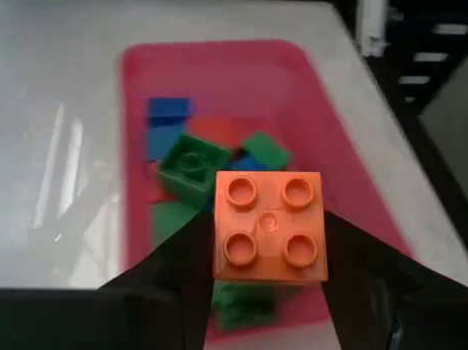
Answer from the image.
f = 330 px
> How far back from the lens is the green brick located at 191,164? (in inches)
7.8 inches.
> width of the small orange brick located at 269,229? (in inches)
1.2 inches.
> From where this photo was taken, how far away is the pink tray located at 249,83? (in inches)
10.4 inches.
